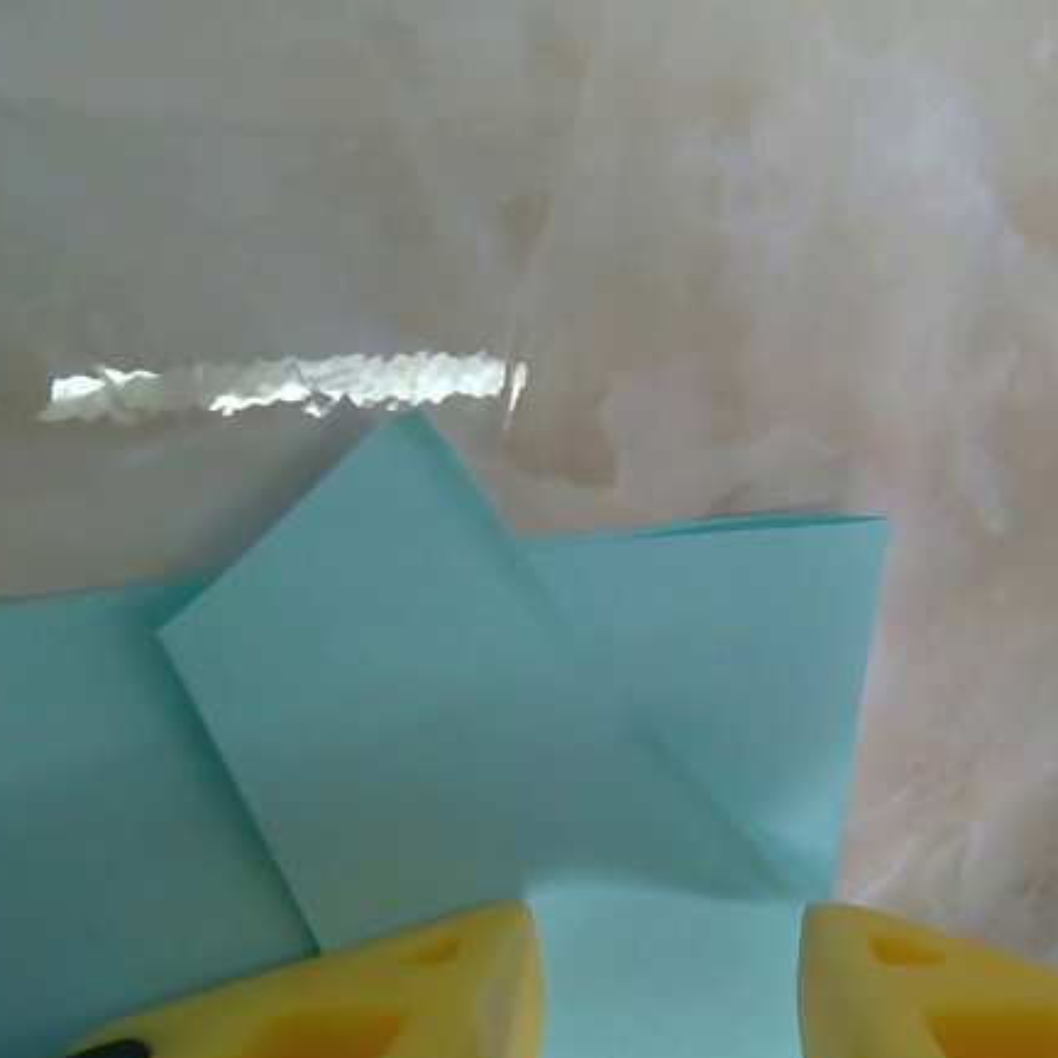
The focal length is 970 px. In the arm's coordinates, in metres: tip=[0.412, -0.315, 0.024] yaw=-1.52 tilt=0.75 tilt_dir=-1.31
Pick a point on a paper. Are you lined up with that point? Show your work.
Paper: pixel (81, 873)
Spot straight below the gripper: (618, 912)
Error right in the picture: about -0.045 m
Error up in the picture: about 0.022 m
Picture right, in the arm's axes = (cos(yaw), sin(yaw)) = (cos(-1.52), sin(-1.52)) = (0.051, -0.999)
Picture up, in the arm's axes = (-sin(yaw), cos(yaw)) = (0.999, 0.051)
Move = error right * picture right + error up * picture up = -0.045 * (0.051, -0.999) + 0.022 * (0.999, 0.051) = (0.020, 0.046) m
Goal = tip + move = (0.412, -0.315) + (0.020, 0.046) = (0.432, -0.269) m
Distance to move = sqrt(0.020^2 + 0.046^2) = 0.050 m
Lined up (within 0.02 m)? 0.050 >= 0.02, so no
